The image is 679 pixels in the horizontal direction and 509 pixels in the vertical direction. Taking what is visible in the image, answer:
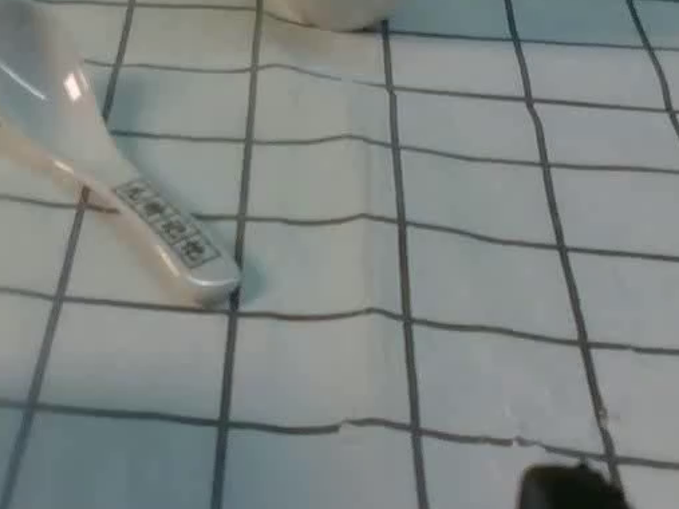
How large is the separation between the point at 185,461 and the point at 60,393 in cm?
3.8

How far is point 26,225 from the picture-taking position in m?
0.351

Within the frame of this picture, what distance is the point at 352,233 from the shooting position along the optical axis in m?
0.364

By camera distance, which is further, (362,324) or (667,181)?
(667,181)

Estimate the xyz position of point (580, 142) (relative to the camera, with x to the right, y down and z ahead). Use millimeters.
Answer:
(80, -38, 413)

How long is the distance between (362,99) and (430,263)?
8.5cm

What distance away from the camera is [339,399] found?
12.34 inches

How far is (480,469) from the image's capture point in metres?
0.302

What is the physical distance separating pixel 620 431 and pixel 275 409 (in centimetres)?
8.8

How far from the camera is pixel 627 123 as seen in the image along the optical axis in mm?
425

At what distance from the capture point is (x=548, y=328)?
0.343 metres

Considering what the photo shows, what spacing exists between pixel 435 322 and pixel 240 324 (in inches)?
2.14

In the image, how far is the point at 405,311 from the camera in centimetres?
34.1

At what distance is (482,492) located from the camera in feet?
0.975

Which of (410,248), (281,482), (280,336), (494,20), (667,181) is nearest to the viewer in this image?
(281,482)

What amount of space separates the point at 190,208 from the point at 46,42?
0.262 ft

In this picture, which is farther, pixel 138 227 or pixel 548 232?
pixel 548 232

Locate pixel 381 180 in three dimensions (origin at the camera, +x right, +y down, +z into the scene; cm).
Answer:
(1.3, -2.4, 38.5)

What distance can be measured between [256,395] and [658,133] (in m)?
0.188

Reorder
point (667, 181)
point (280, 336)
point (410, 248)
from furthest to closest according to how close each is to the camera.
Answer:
point (667, 181)
point (410, 248)
point (280, 336)

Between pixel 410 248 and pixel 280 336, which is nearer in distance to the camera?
pixel 280 336

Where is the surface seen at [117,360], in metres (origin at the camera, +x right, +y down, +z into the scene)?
(-0.058, 0.028, 0.314)

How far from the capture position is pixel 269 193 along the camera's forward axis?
0.374m
